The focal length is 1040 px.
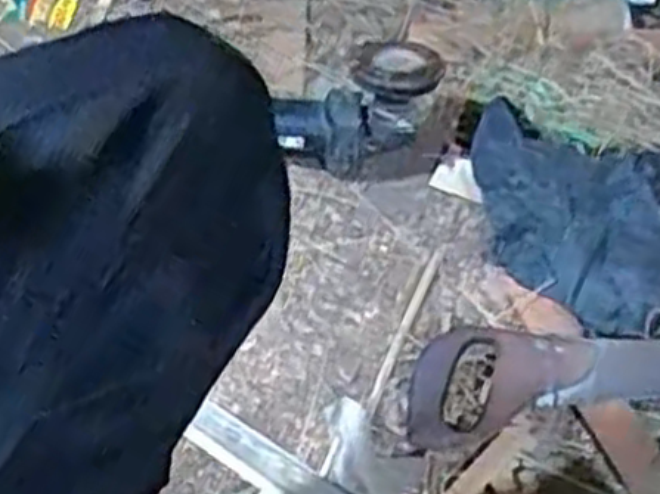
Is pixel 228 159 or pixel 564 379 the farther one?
pixel 564 379

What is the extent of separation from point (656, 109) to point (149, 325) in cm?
72.1

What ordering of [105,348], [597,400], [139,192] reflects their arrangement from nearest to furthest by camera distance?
[139,192] < [105,348] < [597,400]

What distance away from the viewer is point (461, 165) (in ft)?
3.457

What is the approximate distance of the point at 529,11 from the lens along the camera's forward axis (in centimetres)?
118.0

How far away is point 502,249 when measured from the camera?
94.6cm

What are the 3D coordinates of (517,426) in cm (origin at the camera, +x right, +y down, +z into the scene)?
(15.5, 14.9, 86.0)

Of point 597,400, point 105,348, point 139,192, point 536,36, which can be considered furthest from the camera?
point 536,36

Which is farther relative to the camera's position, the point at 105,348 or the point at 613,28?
the point at 613,28

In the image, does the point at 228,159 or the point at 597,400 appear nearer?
the point at 228,159

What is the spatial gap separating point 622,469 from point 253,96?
51.0 cm

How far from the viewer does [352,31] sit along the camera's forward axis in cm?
123.3

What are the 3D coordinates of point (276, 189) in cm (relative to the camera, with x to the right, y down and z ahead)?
(-2.5, -2.7, 48.0)

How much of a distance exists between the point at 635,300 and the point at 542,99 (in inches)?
10.58

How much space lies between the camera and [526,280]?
93.3cm

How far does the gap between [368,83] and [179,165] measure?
581 mm

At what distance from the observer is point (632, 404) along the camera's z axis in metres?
0.864

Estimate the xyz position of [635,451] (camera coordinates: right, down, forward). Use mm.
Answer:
(246, 165, 840)

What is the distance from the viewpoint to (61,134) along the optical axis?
16.41 inches

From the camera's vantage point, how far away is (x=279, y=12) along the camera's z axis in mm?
1221

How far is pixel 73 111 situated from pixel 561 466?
559 millimetres

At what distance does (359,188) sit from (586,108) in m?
0.250

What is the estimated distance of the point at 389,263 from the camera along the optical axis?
975 mm
